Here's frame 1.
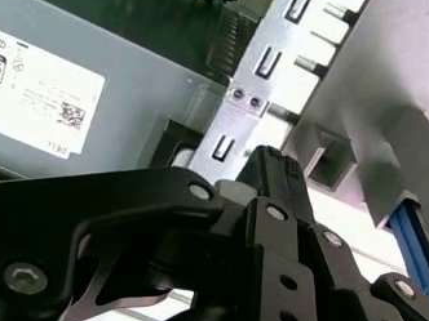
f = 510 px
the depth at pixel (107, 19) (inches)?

8.4

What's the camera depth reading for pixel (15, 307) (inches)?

2.7

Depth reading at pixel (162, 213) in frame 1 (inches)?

4.1

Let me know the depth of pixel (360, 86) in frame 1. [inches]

14.1

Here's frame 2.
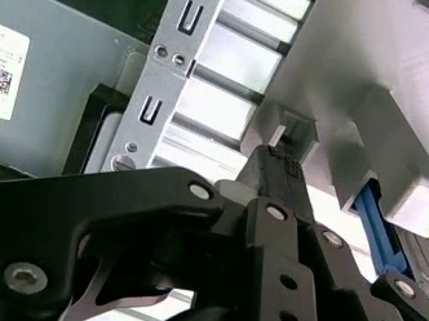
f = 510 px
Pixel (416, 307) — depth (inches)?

4.3

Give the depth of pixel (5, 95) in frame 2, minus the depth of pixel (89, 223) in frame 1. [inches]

4.8

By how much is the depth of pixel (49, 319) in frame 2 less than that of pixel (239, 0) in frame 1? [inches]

10.0

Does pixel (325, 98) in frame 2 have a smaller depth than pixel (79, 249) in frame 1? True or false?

False.

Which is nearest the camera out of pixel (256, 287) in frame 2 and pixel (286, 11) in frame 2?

pixel (256, 287) in frame 2

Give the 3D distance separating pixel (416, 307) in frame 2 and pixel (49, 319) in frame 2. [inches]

3.1

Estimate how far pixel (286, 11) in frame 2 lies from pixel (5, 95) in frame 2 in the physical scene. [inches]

7.9

